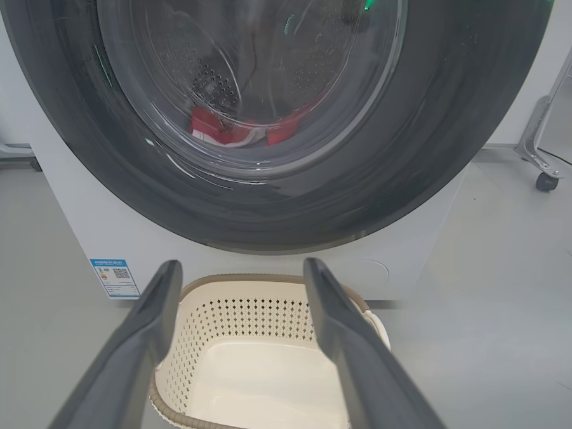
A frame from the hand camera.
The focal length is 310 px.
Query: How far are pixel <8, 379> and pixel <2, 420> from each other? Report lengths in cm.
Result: 7.5
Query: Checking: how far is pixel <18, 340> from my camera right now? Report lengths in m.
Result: 0.511
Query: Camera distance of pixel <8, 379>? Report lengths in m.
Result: 0.449
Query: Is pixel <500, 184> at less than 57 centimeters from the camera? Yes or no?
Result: No.
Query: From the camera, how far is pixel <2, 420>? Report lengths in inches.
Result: 15.6
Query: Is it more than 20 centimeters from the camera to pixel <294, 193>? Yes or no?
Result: Yes.
